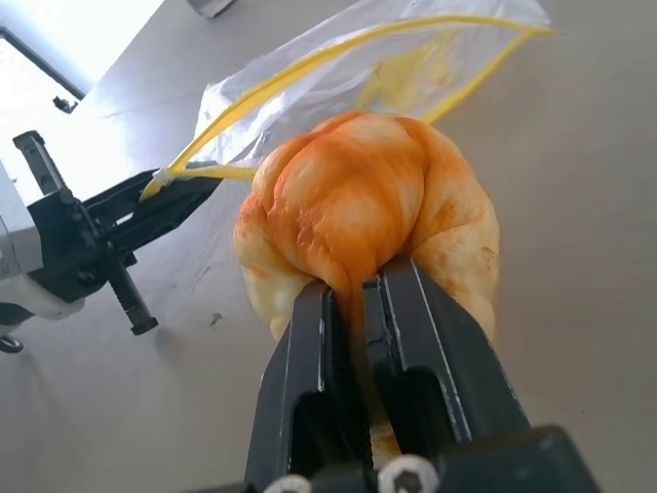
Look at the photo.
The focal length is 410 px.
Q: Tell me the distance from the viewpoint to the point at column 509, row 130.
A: 7.5 inches
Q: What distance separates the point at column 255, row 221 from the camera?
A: 3.7 inches
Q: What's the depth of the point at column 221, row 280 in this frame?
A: 8.4 inches
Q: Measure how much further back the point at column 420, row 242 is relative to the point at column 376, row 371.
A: 1.2 inches
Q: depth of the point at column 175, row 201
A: 8.2 inches
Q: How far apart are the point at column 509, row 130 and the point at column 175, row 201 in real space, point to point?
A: 6.7 inches
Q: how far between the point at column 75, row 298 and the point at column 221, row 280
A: 2.9 inches
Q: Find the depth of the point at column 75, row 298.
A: 8.0 inches
